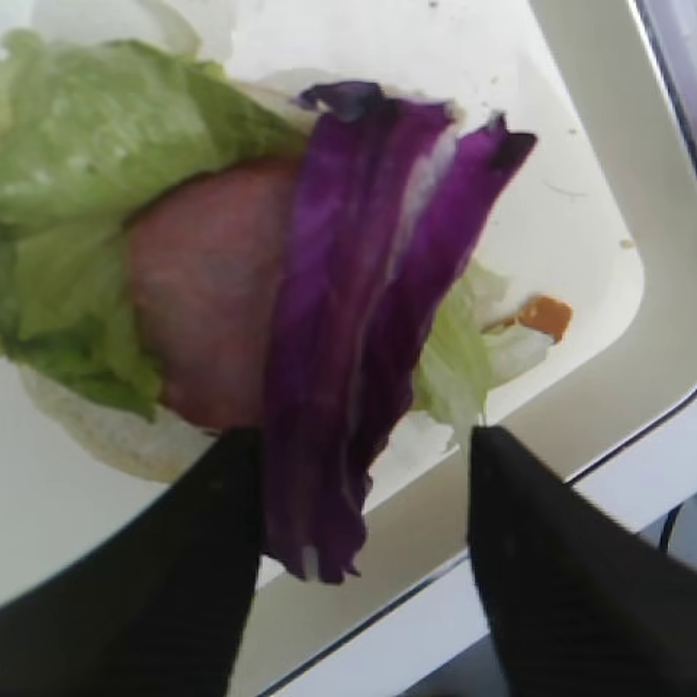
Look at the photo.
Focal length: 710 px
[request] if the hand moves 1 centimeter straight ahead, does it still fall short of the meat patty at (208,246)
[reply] Yes
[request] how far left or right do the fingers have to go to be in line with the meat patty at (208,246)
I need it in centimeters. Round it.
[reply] Left 3 centimeters
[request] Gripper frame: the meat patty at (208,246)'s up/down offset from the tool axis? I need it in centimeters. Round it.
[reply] Up 3 centimeters
